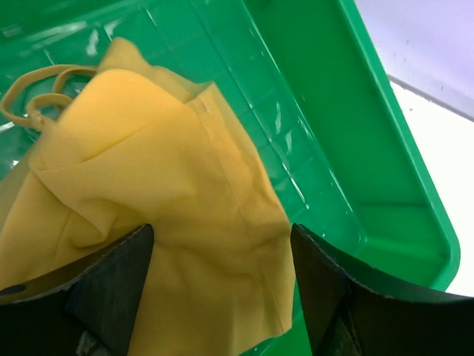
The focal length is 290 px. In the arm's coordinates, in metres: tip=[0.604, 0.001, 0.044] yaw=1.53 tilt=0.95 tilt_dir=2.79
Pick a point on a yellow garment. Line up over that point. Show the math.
Yellow garment: pixel (147, 216)
Going straight down, the gripper lands at: (225, 228)
Offset right in the picture ≈ -0.039 m
Offset up in the picture ≈ 0.006 m
Picture right, in the arm's axes = (cos(yaw), sin(yaw)) = (cos(1.53), sin(1.53)) = (0.041, 0.999)
Picture up, in the arm's axes = (-sin(yaw), cos(yaw)) = (-0.999, 0.041)
Move = offset right × picture right + offset up × picture up = -0.039 × (0.041, 0.999) + 0.006 × (-0.999, 0.041) = (-0.008, -0.039) m
New position = tip + move = (0.604, 0.001) + (-0.008, -0.039) = (0.596, -0.038) m
Distance to move = √((-0.008)² + (-0.039)²) = 0.040 m
Lined up before the move (within 0.02 m)? 0.040 ≥ 0.02, so no
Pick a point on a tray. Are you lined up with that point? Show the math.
Tray: pixel (355, 148)
Going straight down, the gripper lands at: (225, 228)
Offset right in the picture ≈ 0.085 m
Offset up in the picture ≈ 0.047 m
Picture right, in the arm's axes = (cos(yaw), sin(yaw)) = (cos(1.53), sin(1.53)) = (0.041, 0.999)
Picture up, in the arm's axes = (-sin(yaw), cos(yaw)) = (-0.999, 0.041)
Move = offset right × picture right + offset up × picture up = 0.085 × (0.041, 0.999) + 0.047 × (-0.999, 0.041) = (-0.043, 0.087) m
New position = tip + move = (0.604, 0.001) + (-0.043, 0.087) = (0.561, 0.088) m
Distance to move = √((-0.043)² + 0.087²) = 0.097 m
Lined up (within 0.02 m)? 0.097 ≥ 0.02, so no
